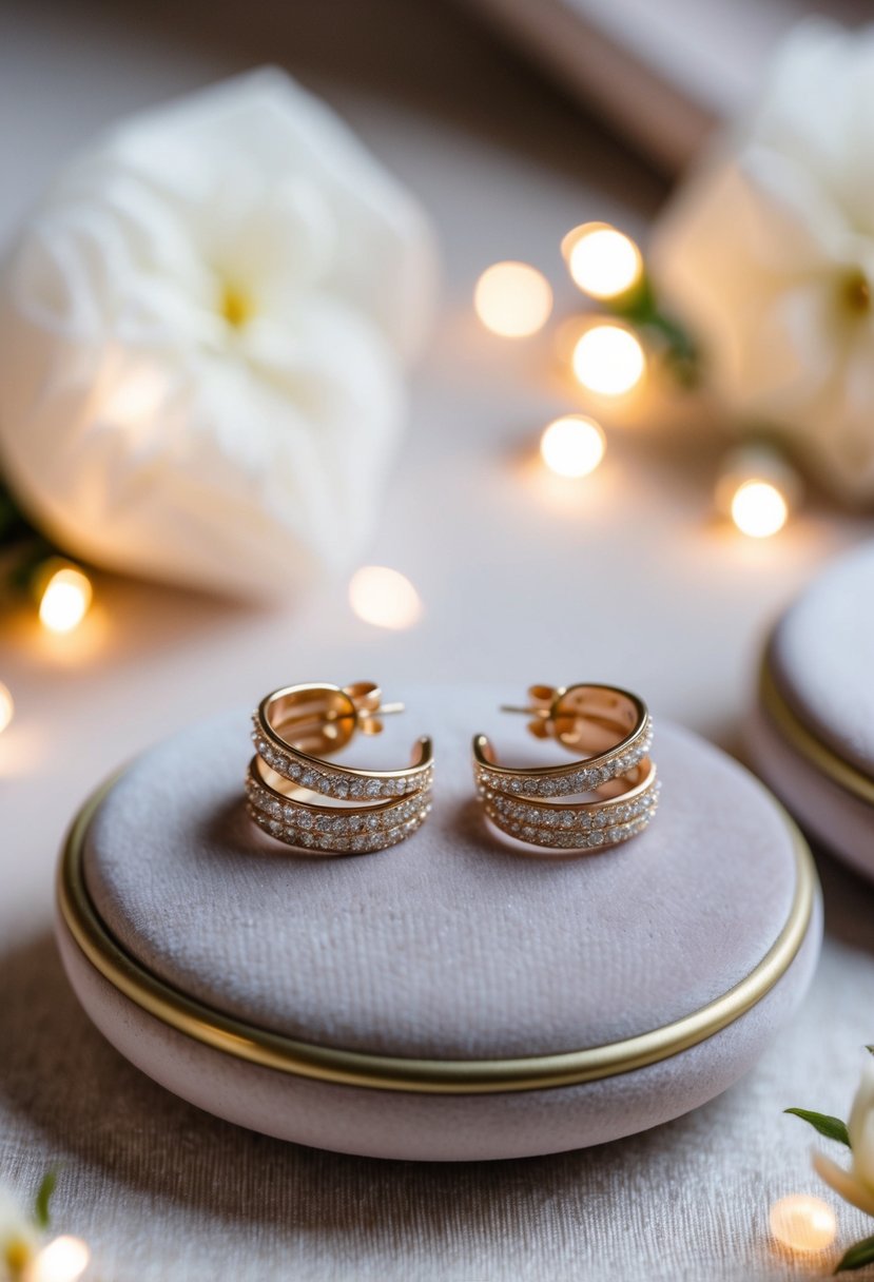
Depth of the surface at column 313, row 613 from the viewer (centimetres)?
26.2 cm
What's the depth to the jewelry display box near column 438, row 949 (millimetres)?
178 mm
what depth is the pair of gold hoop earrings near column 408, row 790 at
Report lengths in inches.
7.5 in
